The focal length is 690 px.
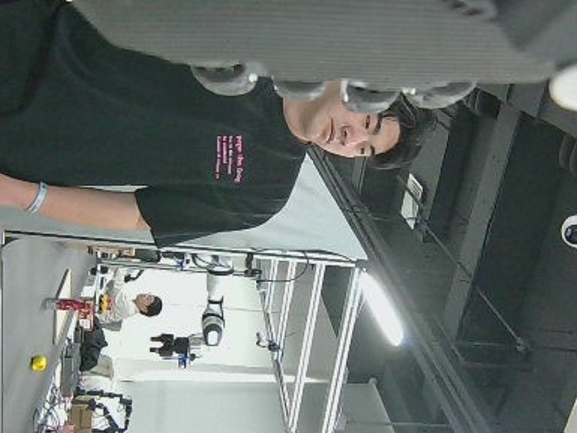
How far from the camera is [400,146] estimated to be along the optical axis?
136.7 centimetres

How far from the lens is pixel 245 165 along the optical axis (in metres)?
1.306

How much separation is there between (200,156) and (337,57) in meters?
1.171

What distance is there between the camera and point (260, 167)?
4.331 ft

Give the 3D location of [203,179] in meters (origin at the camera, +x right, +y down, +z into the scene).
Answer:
(-0.157, -0.069, 1.289)

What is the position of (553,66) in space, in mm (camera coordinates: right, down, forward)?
(39, -22, 102)

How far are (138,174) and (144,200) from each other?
0.085m

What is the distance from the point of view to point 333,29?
0.104 meters

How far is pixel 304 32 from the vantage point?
0.105 metres

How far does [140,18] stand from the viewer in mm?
108

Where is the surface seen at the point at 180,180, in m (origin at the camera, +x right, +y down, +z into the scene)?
(-0.198, -0.066, 1.286)

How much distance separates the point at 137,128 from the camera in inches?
48.31

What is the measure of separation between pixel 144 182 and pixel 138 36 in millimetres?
1192

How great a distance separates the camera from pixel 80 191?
1.299m

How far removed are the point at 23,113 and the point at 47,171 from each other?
111 millimetres

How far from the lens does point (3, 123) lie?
118.4 cm
